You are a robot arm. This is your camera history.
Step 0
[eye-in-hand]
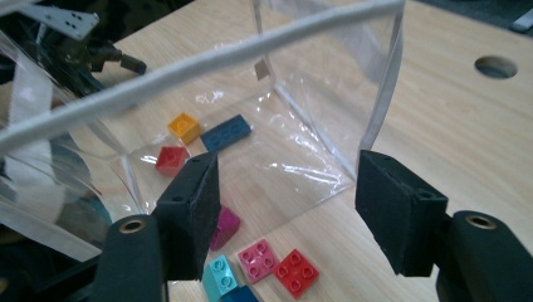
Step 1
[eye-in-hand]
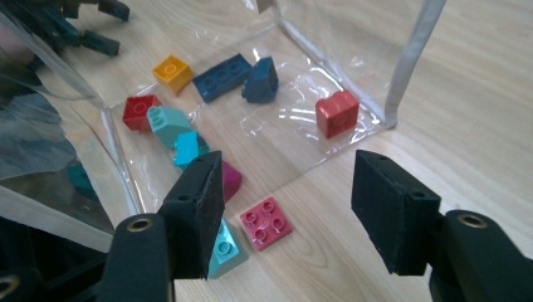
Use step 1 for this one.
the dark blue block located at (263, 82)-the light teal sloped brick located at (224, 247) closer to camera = the light teal sloped brick
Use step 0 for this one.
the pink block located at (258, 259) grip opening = 3 cm
